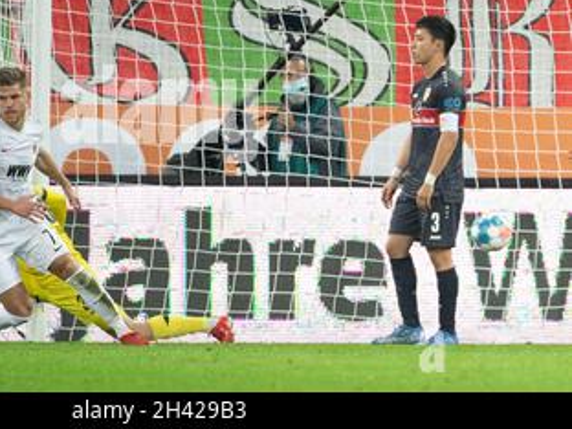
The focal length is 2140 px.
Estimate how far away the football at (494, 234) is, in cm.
1362.5
